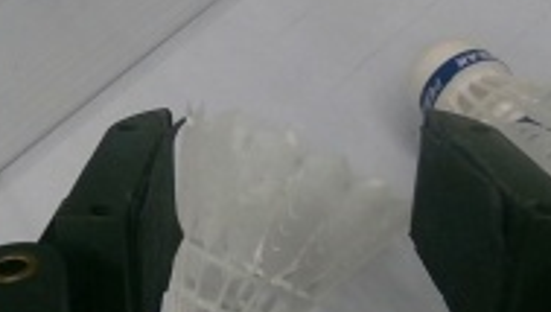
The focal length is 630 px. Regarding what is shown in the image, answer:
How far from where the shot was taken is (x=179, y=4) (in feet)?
0.769

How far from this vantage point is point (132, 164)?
0.088m

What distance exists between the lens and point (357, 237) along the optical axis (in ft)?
0.479

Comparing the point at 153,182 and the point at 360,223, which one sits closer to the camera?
the point at 153,182

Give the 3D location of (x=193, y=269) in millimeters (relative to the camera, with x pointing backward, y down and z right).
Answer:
(-148, 27, -19)

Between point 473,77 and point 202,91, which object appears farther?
point 202,91

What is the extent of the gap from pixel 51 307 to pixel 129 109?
0.516 feet

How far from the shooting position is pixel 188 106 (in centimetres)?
21.3

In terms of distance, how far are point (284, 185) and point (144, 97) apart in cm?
9.9

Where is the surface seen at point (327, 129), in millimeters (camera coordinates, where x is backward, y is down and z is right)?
(-200, -8, 16)

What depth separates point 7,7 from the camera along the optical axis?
0.248 meters

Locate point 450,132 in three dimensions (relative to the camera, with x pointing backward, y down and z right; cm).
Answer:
(-9.6, -0.4, 2.6)

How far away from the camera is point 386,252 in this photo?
7.04 inches

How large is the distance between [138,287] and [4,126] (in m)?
0.166

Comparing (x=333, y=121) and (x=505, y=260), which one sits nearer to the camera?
(x=505, y=260)

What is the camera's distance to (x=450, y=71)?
17.4 centimetres

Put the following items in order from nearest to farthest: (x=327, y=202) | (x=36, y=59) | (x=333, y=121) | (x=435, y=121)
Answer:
(x=435, y=121) < (x=327, y=202) < (x=333, y=121) < (x=36, y=59)

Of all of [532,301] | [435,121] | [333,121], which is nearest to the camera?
[532,301]

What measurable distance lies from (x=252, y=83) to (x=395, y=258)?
0.076 meters

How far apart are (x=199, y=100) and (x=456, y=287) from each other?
0.140 meters

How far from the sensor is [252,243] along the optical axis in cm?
14.0

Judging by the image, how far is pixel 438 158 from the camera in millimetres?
95

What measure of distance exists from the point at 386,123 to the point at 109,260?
13.7cm
